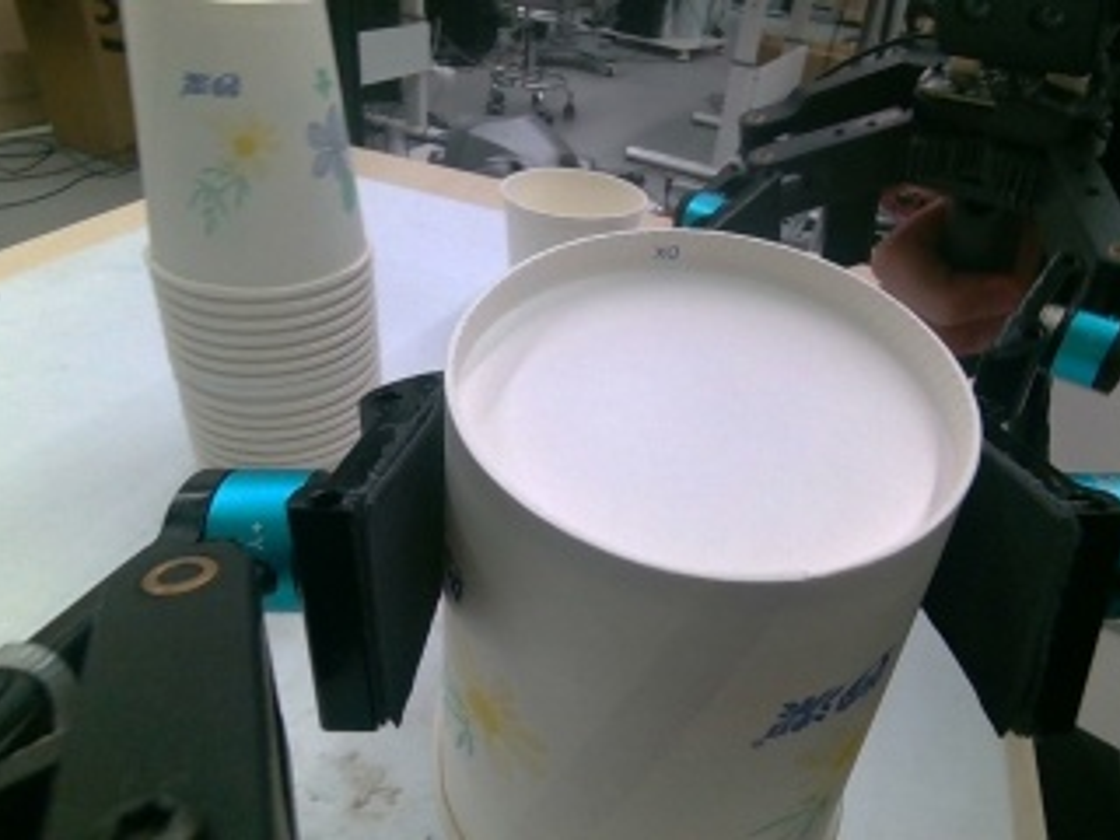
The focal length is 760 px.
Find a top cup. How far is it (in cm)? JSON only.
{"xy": [239, 106], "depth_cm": 20.9}
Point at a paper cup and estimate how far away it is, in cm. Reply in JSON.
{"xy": [712, 418], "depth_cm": 7.5}
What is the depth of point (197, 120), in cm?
20.9
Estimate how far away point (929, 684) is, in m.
0.26
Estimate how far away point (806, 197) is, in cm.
21.7
